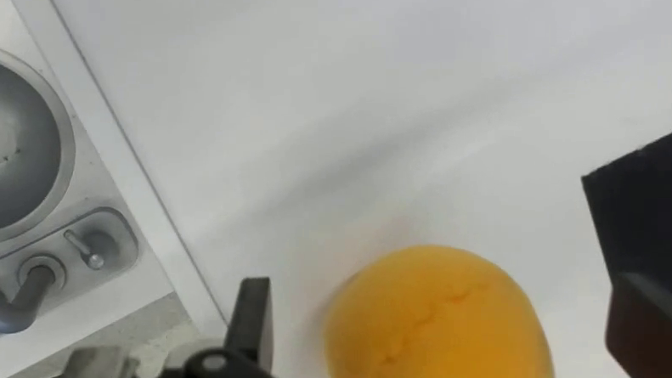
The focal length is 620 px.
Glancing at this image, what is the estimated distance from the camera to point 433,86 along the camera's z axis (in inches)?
8.20

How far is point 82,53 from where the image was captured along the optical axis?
7.01 inches

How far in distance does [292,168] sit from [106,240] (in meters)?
0.388

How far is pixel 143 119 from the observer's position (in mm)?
185

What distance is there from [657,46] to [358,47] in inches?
4.44

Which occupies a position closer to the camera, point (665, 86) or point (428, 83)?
point (428, 83)

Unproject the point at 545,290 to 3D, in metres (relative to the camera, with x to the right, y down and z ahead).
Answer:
(0.079, 0.038, 0.232)

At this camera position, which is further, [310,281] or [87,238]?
[87,238]

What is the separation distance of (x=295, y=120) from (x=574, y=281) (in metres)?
0.123

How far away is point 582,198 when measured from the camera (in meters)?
0.230

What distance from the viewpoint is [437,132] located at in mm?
211

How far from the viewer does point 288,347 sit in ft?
0.678

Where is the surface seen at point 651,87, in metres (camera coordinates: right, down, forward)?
(0.115, -0.037, 0.231)

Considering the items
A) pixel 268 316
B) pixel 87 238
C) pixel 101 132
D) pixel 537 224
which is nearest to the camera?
pixel 268 316

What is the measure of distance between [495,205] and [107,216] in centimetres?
41.0

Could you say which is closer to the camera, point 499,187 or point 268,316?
point 268,316

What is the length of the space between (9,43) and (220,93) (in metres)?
0.410

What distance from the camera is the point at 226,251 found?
197 mm

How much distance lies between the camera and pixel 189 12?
184 millimetres

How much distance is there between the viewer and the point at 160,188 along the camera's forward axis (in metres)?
0.188

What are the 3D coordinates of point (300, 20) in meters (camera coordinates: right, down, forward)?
(-0.011, -0.051, 0.193)

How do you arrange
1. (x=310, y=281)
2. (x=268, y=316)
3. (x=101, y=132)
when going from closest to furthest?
(x=268, y=316) < (x=101, y=132) < (x=310, y=281)

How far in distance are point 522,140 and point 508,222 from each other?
0.097 ft
